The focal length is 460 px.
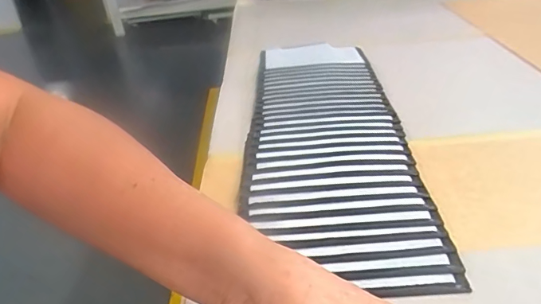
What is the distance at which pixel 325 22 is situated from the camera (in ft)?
3.23

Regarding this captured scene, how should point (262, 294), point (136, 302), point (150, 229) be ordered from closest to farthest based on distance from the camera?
point (262, 294) → point (150, 229) → point (136, 302)

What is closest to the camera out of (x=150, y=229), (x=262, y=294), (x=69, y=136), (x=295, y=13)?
(x=262, y=294)

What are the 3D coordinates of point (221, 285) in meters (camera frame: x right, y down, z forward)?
(-0.026, 0.073, 0.252)

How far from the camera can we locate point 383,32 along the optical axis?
32.80 inches

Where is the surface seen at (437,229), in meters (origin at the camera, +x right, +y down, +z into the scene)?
(0.138, 0.064, 0.378)

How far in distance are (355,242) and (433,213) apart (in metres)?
0.08

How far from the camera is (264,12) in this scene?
109.0cm

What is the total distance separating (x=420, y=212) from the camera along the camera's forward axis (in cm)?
39.7

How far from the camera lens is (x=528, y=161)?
44.8 centimetres

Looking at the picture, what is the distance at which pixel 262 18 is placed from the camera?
106.2cm

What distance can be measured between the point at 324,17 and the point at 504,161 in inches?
24.88

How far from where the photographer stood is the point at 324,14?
999 mm

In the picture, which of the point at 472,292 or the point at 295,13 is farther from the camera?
the point at 295,13

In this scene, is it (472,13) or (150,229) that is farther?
(472,13)

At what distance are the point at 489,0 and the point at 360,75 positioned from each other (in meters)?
0.46

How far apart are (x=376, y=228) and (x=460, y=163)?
0.14 m

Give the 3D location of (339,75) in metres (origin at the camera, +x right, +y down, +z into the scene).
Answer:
(0.100, -0.112, 0.671)

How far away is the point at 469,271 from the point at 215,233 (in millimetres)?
198

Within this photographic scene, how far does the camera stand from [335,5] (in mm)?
1014

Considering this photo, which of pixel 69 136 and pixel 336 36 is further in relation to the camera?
pixel 336 36

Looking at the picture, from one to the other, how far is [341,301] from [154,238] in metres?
0.11

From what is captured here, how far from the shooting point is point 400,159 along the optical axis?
0.47m
